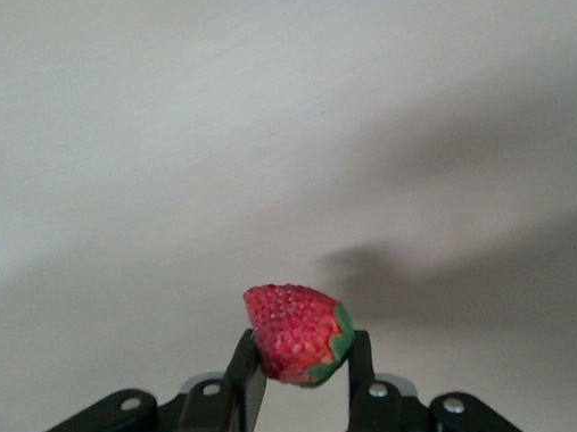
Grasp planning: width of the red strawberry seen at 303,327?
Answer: Around 3.1 centimeters, I'd say.
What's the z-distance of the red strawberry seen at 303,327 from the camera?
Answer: Estimated at 13.8 centimeters.
